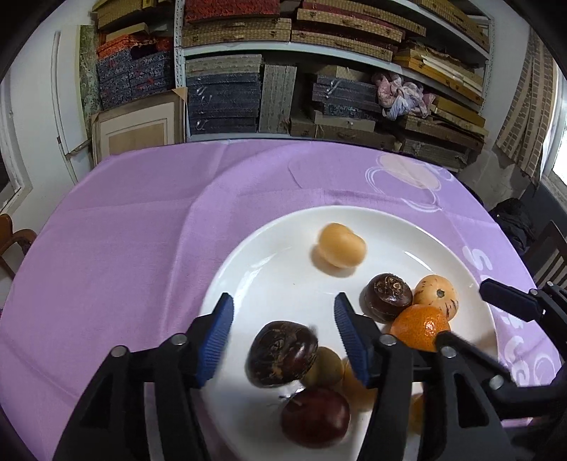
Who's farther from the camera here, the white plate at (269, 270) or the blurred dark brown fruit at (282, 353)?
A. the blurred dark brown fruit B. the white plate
B
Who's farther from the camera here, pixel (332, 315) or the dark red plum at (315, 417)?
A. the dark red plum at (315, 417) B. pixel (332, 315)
B
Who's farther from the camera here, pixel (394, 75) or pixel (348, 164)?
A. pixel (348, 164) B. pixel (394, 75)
B
